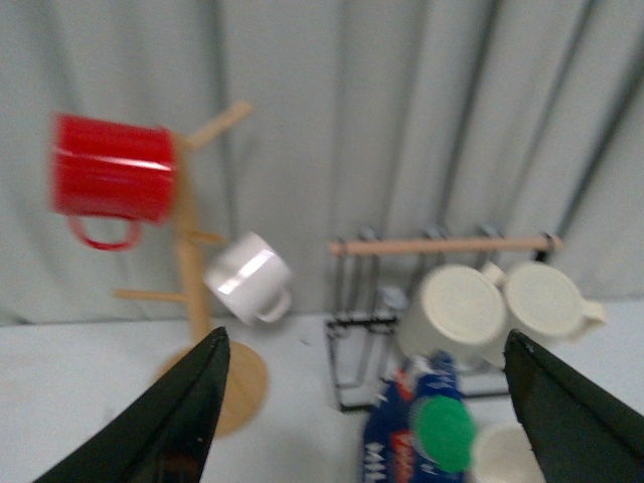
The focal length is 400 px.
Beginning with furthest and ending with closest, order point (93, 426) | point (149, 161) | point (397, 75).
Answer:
point (93, 426) → point (397, 75) → point (149, 161)

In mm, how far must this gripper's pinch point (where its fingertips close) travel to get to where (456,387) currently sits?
144

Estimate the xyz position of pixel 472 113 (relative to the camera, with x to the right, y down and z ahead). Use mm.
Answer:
(148, -133, 395)

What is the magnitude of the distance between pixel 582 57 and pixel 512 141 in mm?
89

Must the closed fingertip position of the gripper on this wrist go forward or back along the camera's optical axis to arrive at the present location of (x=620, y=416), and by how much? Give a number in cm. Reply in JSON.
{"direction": "back", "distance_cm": 3.1}

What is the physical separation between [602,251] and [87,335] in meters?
0.669

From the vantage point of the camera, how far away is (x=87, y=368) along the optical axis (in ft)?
1.519

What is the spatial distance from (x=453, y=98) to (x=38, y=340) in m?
0.553

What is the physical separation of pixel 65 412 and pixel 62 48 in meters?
0.352

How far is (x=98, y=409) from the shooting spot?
42.2cm

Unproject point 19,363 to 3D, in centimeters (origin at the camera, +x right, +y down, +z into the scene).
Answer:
(-35.2, 13.5, 46.3)

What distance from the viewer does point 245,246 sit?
38.2 centimetres

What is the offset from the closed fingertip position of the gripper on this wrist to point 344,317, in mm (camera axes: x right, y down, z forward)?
(22, 74, 450)

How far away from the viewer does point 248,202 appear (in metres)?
0.409

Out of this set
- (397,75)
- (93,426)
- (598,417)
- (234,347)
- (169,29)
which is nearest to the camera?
(598,417)

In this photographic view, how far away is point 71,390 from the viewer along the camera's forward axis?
0.438 metres

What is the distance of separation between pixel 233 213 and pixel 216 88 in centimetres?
12.5

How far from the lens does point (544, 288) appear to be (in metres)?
0.378

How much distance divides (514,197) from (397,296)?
0.205 meters

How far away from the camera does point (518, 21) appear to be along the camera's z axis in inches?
13.00

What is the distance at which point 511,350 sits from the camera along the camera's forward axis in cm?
9.5

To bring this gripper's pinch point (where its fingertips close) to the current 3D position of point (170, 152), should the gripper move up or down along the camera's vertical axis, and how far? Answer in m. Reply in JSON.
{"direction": "up", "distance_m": 0.085}

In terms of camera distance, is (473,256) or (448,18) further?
(473,256)

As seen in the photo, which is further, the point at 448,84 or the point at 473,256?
the point at 473,256

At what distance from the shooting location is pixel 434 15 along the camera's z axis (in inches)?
12.67

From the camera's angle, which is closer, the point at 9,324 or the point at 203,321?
the point at 203,321

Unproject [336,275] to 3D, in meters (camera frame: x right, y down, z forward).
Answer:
(0.018, 0.034, 0.500)
